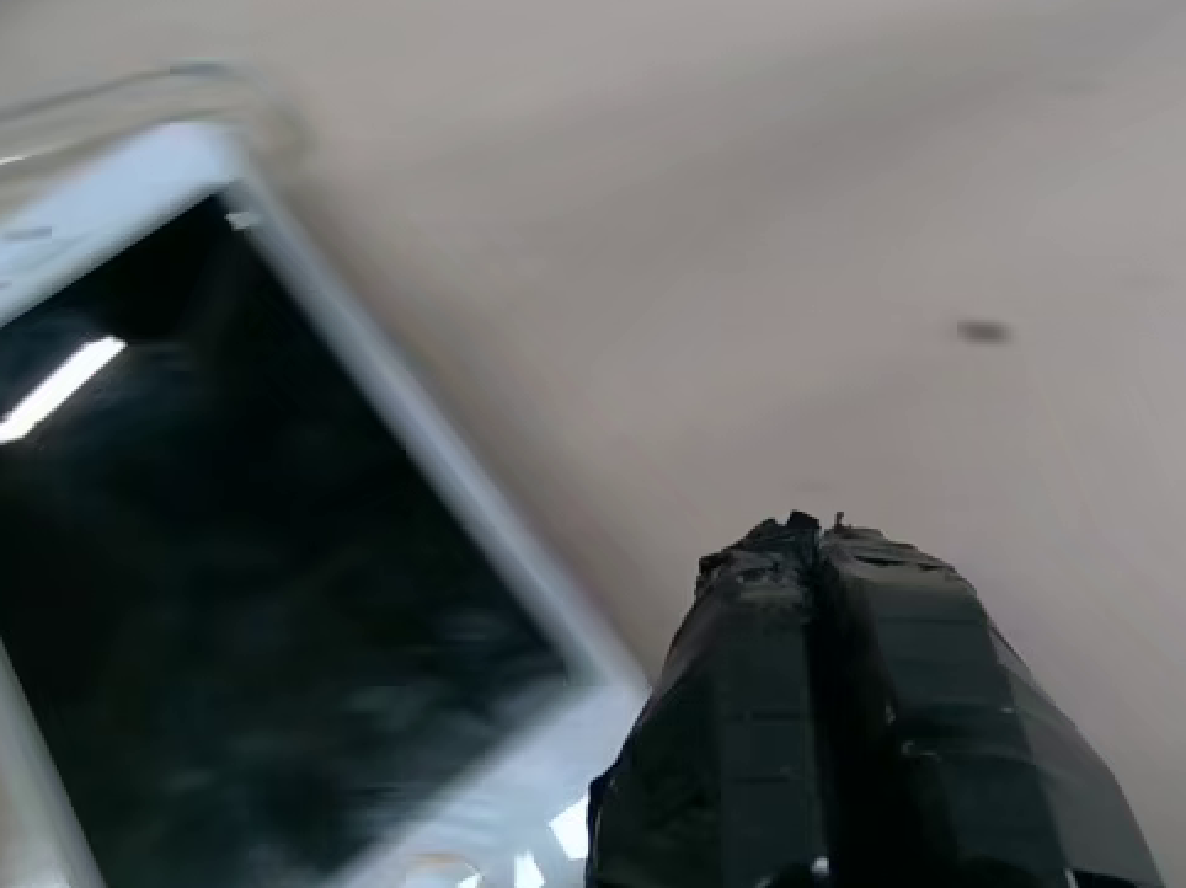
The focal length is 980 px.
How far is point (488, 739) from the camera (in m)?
0.107
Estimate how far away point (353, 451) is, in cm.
12.3
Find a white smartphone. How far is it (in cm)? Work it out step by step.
Position in the image: (291, 687)
Endpoints: (13, 781), (459, 440)
Size in pixels = √((459 − 13)² + (781 − 440)²) = 561 px
True size ≈ 6.2 cm
Distance from the camera = focal length × true size ÷ size in pixels = 980 × 6.2 ÷ 561 = 10.8 cm
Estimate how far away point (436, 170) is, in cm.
14.2
